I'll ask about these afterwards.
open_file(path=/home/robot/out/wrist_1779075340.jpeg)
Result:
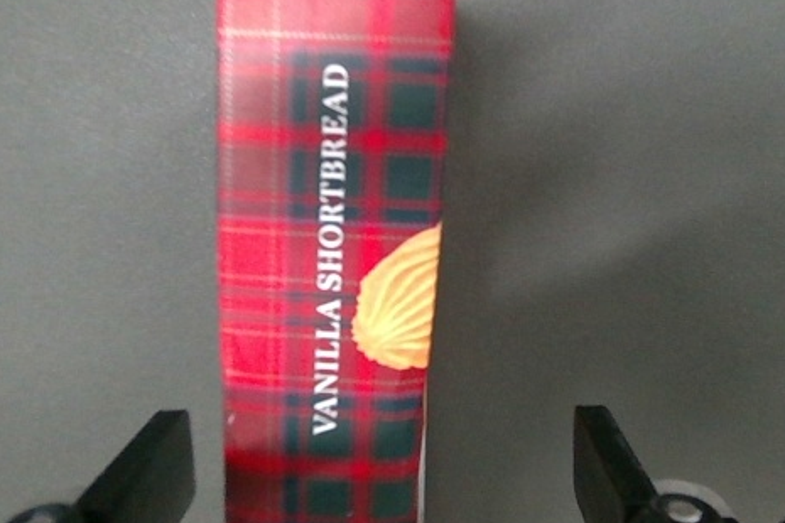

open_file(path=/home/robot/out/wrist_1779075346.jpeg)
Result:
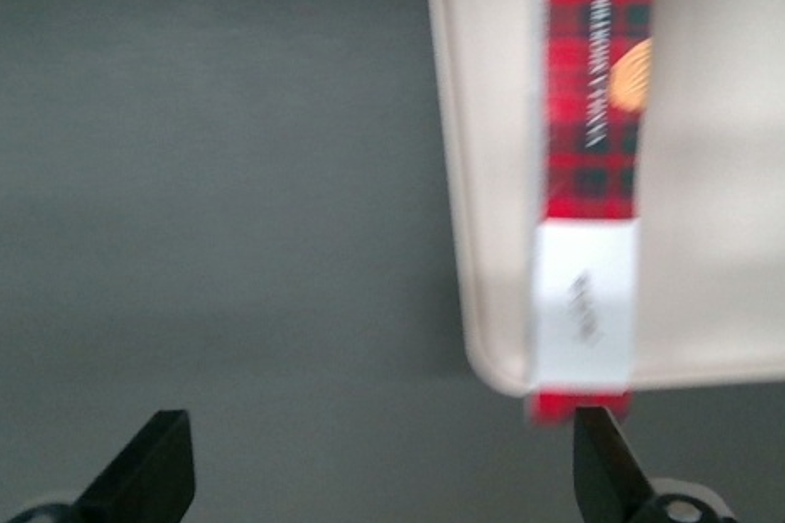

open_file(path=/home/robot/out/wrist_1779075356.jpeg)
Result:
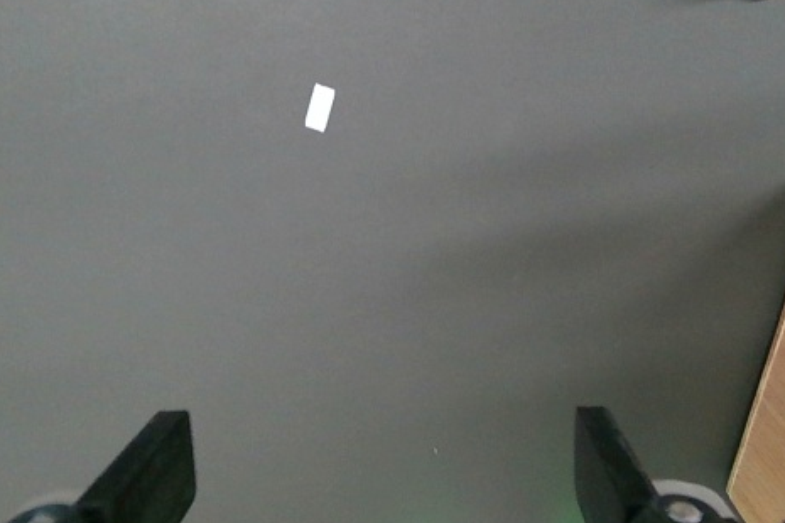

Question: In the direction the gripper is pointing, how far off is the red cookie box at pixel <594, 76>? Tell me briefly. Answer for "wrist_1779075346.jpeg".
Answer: Around 9.6 cm forward.

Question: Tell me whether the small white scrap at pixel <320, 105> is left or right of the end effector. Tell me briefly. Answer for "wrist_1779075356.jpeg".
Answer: Pretty sure it's left.

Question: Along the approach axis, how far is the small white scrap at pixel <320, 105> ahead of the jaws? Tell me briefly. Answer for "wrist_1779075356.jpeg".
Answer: Something like 40.7 cm.

